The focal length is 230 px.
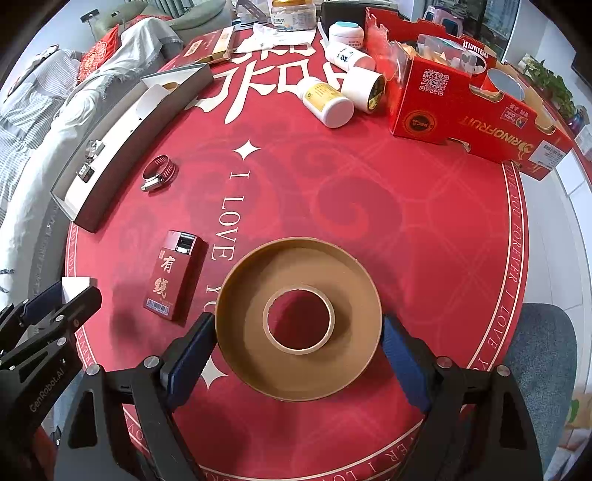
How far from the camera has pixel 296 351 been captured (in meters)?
0.100

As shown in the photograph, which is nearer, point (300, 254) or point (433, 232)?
point (300, 254)

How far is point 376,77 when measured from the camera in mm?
160

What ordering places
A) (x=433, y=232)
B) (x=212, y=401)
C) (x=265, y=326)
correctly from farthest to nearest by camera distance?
(x=433, y=232) > (x=212, y=401) > (x=265, y=326)

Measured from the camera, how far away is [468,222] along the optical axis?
0.156 meters

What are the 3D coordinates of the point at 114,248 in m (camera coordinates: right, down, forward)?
(-0.190, -0.005, 0.179)

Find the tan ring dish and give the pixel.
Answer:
(244, 333)

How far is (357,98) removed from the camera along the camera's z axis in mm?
178

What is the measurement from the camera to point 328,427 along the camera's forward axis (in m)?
0.119

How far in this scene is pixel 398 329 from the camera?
93 millimetres

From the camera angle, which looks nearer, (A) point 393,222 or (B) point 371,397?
(B) point 371,397

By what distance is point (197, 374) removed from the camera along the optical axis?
0.079 meters

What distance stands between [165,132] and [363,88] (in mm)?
241

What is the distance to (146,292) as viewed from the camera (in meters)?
0.161

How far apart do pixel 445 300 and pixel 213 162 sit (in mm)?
233

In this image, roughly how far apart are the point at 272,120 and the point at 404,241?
0.576 ft

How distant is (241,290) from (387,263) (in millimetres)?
100

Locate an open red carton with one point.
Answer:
(477, 111)

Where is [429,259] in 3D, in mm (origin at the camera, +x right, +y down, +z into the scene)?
(97, 5, 150)
